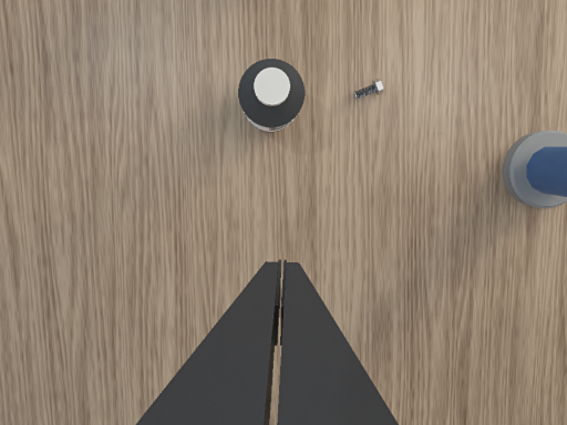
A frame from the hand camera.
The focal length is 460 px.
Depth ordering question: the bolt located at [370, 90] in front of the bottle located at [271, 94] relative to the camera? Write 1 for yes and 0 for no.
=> 0
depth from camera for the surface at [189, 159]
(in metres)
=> 0.531 metres.
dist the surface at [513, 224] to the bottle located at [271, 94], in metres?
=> 0.351 metres.
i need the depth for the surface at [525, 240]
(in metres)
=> 0.557 metres.
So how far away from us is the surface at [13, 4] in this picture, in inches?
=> 19.8 inches.
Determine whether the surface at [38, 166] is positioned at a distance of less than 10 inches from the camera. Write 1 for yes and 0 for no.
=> 0
